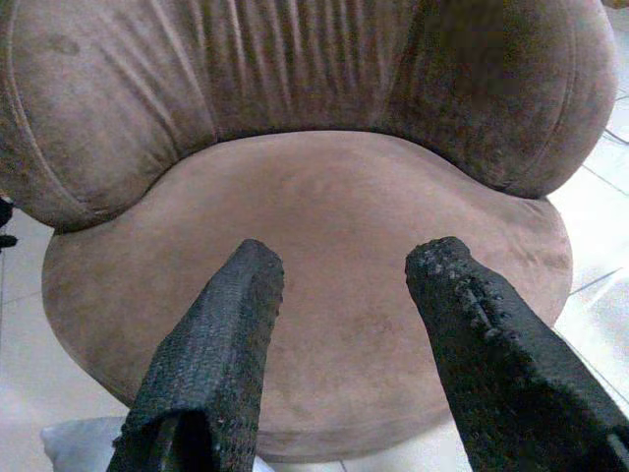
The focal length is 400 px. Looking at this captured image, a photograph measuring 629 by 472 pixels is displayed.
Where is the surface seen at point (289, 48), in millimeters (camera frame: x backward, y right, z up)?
(-673, -43, 318)

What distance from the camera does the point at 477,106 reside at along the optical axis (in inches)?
24.45

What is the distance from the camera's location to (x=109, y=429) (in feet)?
1.36

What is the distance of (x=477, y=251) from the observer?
543mm

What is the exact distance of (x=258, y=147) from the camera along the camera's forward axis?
718 millimetres

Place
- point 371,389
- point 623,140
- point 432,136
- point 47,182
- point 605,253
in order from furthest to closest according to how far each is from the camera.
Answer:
point 623,140, point 605,253, point 432,136, point 47,182, point 371,389

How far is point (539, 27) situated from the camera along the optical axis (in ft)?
1.76

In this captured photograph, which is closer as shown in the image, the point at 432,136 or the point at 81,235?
the point at 81,235

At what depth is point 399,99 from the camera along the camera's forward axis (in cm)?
71.6

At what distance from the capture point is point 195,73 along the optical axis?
0.66m

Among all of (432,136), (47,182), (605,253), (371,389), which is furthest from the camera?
(605,253)

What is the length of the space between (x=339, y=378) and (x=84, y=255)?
0.40m

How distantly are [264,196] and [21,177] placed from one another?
0.32m

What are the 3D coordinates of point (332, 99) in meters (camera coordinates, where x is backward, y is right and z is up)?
(-0.728, 0.034, 0.249)

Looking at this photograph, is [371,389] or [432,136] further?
[432,136]

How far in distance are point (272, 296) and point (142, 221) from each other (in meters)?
0.56

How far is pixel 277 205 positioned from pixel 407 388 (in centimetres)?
30.6

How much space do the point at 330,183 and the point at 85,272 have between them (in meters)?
0.38

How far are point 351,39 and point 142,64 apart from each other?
34.2cm

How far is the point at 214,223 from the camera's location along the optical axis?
56.4 centimetres

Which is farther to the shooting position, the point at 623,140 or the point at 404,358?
the point at 623,140

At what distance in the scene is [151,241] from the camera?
1.824ft

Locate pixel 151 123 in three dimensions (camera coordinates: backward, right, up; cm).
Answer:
(-63.0, -26.1, 17.7)
